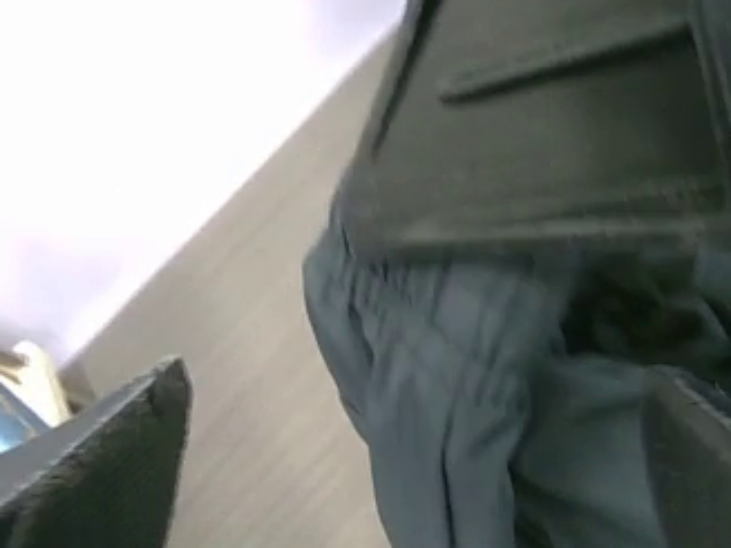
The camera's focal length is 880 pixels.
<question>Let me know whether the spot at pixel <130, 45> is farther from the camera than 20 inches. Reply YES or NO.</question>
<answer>YES</answer>
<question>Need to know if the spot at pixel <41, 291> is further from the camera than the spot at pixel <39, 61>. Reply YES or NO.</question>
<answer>YES</answer>
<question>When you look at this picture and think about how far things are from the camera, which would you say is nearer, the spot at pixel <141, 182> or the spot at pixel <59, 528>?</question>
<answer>spot at pixel <59, 528></answer>
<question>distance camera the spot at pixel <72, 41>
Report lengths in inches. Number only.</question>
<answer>23.6</answer>
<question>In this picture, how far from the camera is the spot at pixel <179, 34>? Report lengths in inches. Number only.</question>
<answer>25.0</answer>
